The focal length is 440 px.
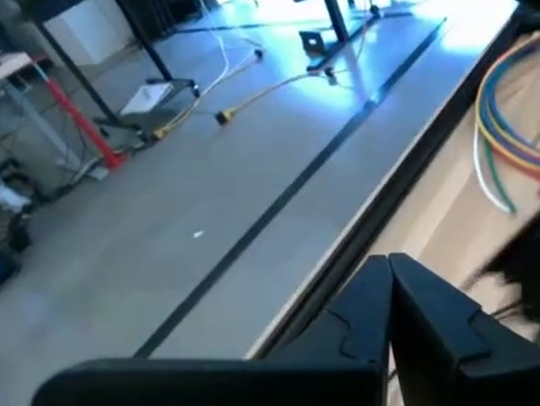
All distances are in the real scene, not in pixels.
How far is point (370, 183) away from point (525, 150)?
4.587 feet

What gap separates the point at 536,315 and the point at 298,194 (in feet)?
6.060

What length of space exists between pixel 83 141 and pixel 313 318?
10.408 feet

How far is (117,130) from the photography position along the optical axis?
333.5cm

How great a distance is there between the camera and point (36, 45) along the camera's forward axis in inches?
122.11

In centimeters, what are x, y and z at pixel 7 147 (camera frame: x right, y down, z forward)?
(-179.4, -38.1, 335.5)

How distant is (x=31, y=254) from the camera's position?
257.3cm

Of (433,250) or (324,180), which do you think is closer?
(433,250)

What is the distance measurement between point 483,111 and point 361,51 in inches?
100.45

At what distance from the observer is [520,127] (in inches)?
18.75

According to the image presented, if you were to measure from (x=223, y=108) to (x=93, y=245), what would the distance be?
1.202 meters

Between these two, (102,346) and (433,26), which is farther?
(433,26)

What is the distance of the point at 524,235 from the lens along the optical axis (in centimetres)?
14.0

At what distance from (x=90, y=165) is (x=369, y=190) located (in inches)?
80.08

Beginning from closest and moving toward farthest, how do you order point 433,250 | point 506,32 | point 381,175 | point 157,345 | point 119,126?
1. point 433,250
2. point 506,32
3. point 157,345
4. point 381,175
5. point 119,126

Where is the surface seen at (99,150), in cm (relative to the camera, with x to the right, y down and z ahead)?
(-106.0, -33.2, 299.1)

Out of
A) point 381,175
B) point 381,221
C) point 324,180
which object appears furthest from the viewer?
point 324,180

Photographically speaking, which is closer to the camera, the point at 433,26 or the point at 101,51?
the point at 433,26

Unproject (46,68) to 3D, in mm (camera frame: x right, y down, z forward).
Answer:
(-1463, -892, 3183)

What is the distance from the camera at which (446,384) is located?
5.8 cm

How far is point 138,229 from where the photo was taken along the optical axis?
2.317 metres

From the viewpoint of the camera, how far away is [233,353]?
4.833ft

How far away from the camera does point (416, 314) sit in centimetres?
7.3
